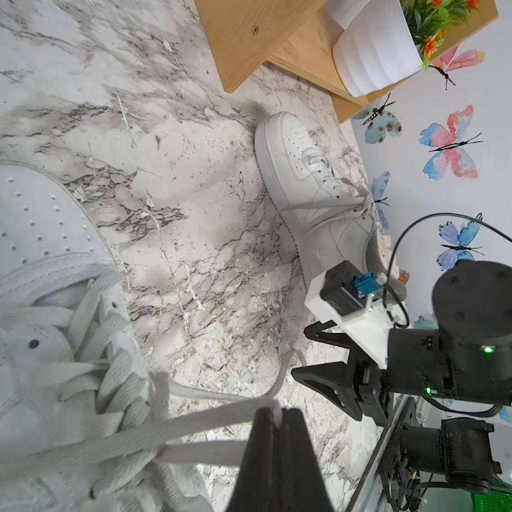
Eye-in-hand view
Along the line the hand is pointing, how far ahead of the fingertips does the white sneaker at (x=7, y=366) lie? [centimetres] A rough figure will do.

3 centimetres forward.

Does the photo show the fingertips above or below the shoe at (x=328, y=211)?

In the photo, the fingertips are below the shoe at (x=328, y=211).

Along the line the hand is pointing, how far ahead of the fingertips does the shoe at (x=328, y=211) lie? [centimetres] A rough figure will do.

29 centimetres forward.

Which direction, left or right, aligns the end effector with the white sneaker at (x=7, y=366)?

Looks like left.

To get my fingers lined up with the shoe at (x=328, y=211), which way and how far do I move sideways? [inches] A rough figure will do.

From here, 3 inches to the right.

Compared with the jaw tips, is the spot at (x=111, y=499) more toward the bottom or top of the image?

The spot at (x=111, y=499) is nearer the bottom of the image than the jaw tips.

